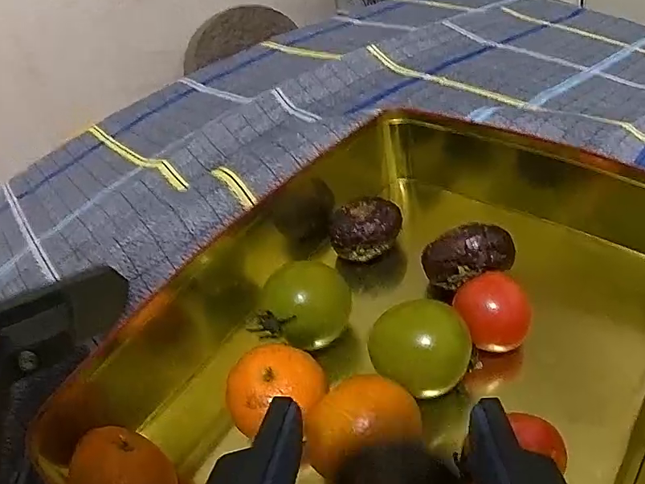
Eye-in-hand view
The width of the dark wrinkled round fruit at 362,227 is 1.4 inches.
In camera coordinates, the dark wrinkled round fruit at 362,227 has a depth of 8.9 inches.
